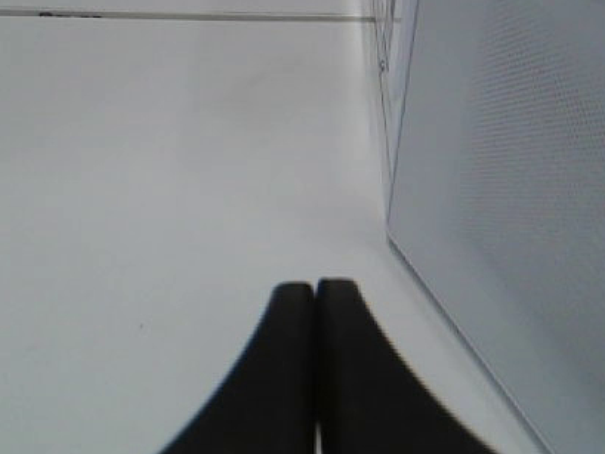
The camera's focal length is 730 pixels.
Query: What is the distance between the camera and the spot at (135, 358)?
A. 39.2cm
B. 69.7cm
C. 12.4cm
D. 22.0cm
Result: A
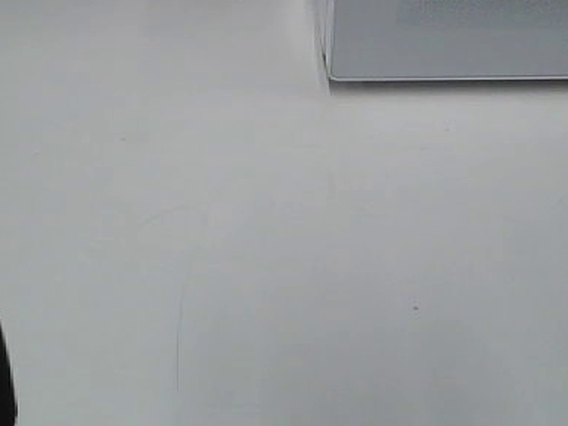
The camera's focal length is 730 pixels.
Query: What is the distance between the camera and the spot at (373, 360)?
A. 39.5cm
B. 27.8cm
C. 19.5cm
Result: A
